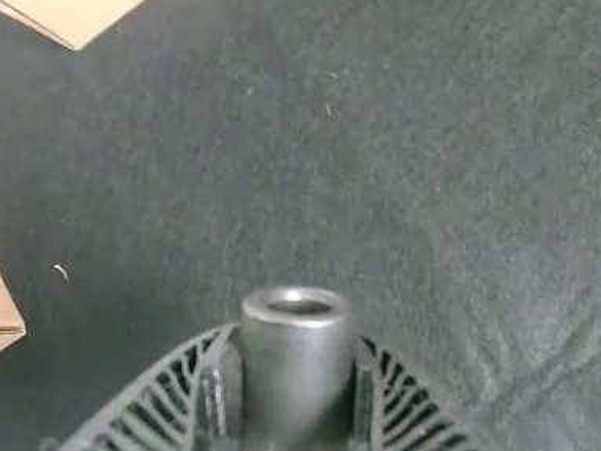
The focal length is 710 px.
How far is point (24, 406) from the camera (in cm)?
27.9
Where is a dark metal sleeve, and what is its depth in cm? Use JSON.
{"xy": [298, 335], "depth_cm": 11.2}
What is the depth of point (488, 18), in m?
0.24
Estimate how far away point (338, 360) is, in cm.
11.6
